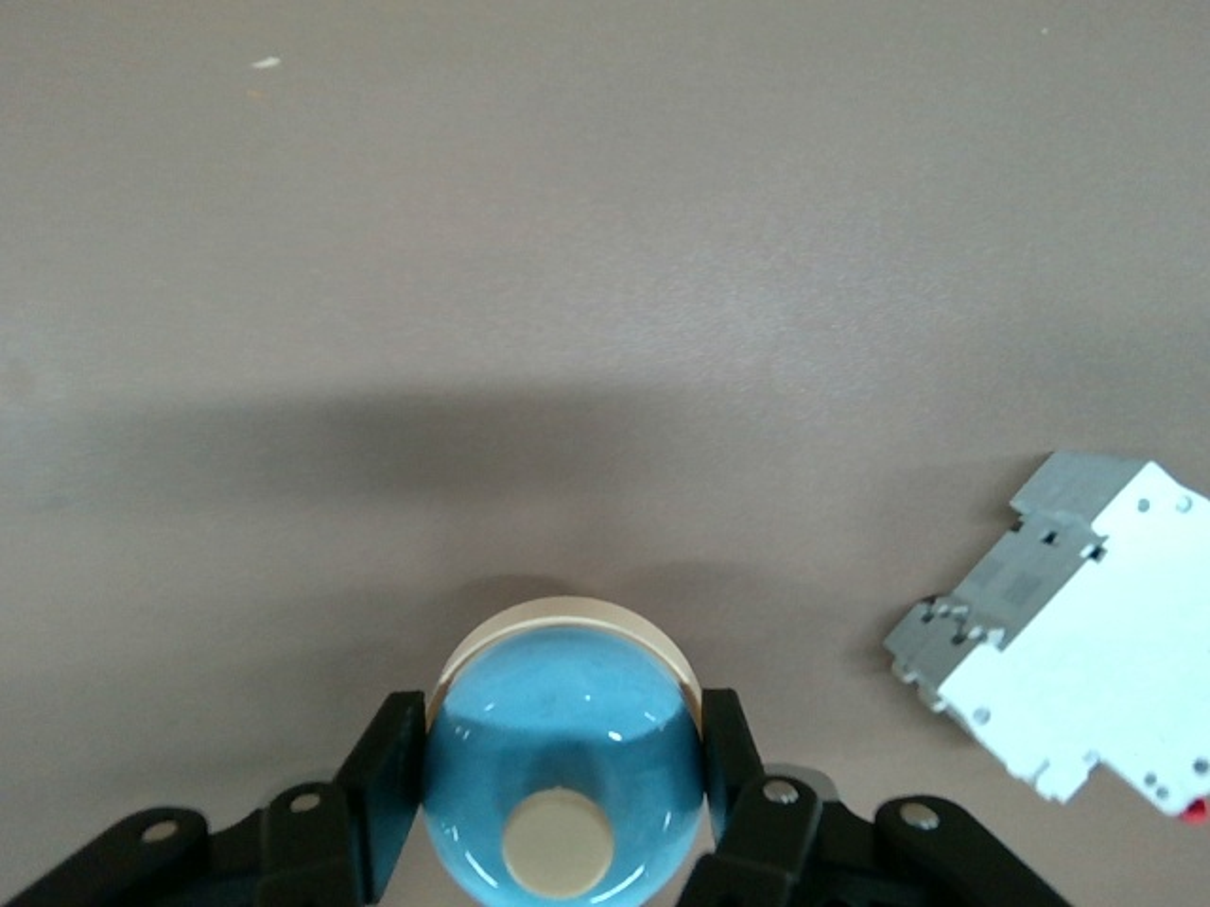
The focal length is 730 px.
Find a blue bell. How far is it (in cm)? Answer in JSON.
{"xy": [562, 787], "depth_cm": 12.8}
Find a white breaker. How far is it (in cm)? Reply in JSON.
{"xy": [1069, 652], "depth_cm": 16.9}
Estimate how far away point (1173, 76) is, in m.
0.189
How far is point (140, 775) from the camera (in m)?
0.205
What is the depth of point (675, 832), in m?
0.134
